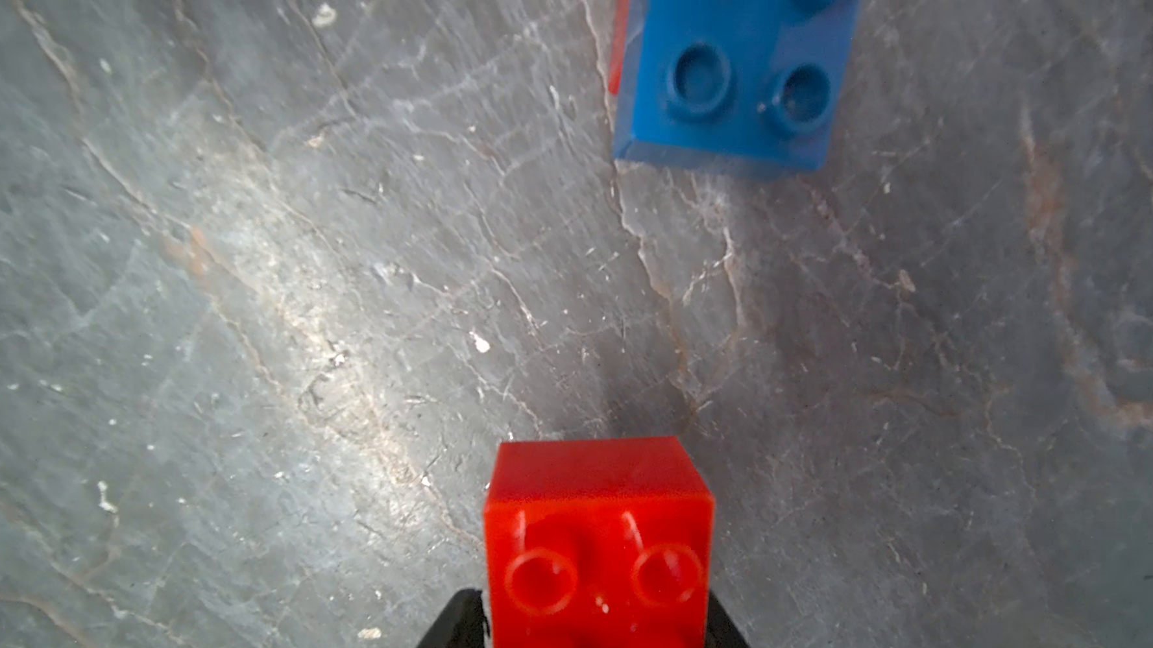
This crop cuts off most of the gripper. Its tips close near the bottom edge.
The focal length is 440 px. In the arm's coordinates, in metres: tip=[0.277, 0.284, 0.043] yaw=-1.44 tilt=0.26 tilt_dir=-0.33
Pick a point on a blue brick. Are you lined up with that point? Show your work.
Blue brick: at (732, 71)
Spot straight below the gripper: (567, 538)
Gap right in the picture ≈ 0.020 m
Gap up in the picture ≈ 0.097 m
Picture right, in the arm's axes = (cos(yaw), sin(yaw)) = (cos(-1.44), sin(-1.44)) = (0.130, -0.991)
Picture up, in the arm's axes = (-sin(yaw), cos(yaw)) = (0.991, 0.130)
Move = gap right · picture right + gap up · picture up = 0.020 · (0.130, -0.991) + 0.097 · (0.991, 0.130) = (0.099, -0.007) m
Target = tip + move = (0.277, 0.284) + (0.099, -0.007) = (0.376, 0.277) m
Distance to move = √(0.099² + (-0.007)²) = 0.099 m
Lined up (within 0.02 m)? 0.099 ≥ 0.02, so no
